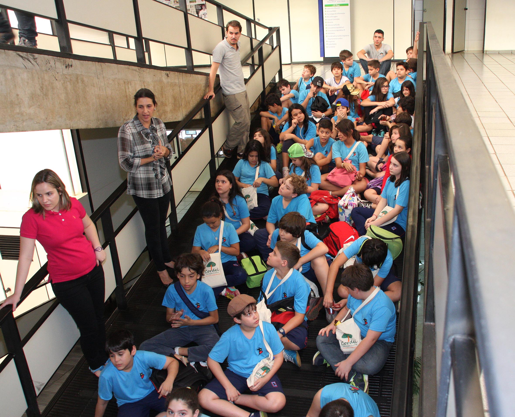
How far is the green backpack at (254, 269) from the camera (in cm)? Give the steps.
Endpoints: (251, 256), (258, 286)
Real size ≈ 29.1 cm
Size in pixels = √((258 − 251)² + (286 − 256)²) = 31 px
Focal length ≈ 450 px
Depth = focal length × real size / size in pixels = 450 × 29.1 / 31 = 422.4 cm
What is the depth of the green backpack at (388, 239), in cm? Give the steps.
Endpoints: (370, 225), (400, 252)
Real size ≈ 34.6 cm
Size in pixels = √((400 − 370)² + (252 − 225)²) = 40 px
Depth = focal length × real size / size in pixels = 450 × 34.6 / 40 = 389.2 cm
